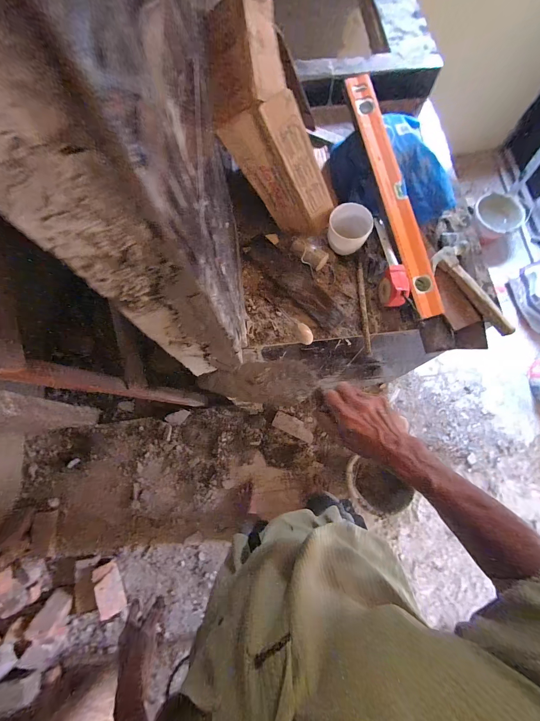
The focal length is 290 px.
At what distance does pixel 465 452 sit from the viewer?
128.3 centimetres

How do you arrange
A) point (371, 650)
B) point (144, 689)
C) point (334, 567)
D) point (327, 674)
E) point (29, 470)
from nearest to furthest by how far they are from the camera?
point (327, 674)
point (371, 650)
point (334, 567)
point (144, 689)
point (29, 470)

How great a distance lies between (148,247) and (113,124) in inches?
3.20

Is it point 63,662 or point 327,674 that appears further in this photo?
point 63,662

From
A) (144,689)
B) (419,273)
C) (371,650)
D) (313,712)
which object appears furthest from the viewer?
(144,689)

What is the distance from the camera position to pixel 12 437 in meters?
1.208

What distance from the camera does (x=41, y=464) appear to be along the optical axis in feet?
4.347

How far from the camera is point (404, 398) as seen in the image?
1361mm

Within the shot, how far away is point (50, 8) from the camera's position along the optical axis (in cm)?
9.6

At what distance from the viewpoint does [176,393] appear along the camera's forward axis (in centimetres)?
117.1

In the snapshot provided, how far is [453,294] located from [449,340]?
4.22 inches

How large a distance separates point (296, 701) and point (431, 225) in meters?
0.865

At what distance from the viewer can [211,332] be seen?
364mm

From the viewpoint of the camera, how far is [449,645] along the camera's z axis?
0.249 metres

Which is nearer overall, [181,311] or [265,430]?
[181,311]

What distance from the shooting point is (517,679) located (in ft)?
0.687

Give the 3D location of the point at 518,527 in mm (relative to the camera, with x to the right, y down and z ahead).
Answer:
(279, 187, 324)

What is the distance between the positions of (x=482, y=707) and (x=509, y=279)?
1787 mm

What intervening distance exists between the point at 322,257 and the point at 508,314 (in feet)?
4.386

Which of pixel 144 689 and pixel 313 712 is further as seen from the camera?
pixel 144 689

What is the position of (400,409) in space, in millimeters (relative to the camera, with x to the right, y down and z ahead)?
(617, 233, 1361)

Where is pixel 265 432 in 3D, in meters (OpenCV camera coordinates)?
(-0.022, 0.331, 1.322)

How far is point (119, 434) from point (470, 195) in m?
2.284
